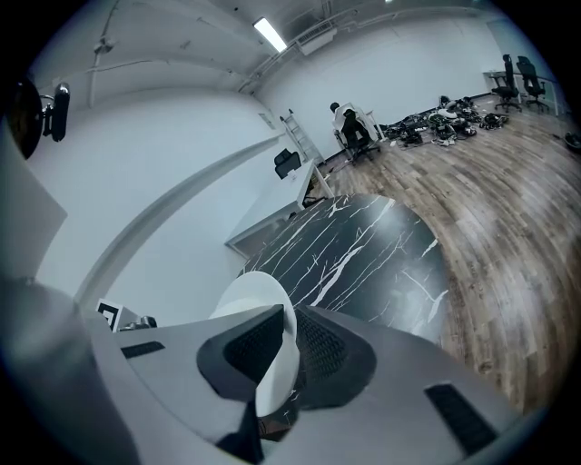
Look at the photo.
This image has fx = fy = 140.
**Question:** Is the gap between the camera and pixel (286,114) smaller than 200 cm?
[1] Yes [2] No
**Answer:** 2

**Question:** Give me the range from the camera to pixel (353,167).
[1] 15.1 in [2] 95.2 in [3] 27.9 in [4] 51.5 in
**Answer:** 2

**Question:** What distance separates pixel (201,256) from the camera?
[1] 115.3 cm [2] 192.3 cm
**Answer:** 1

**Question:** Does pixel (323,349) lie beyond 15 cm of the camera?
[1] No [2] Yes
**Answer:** 1

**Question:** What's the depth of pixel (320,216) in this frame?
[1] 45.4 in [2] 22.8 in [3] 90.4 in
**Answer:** 2

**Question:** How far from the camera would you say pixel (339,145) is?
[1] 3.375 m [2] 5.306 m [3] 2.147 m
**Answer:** 1

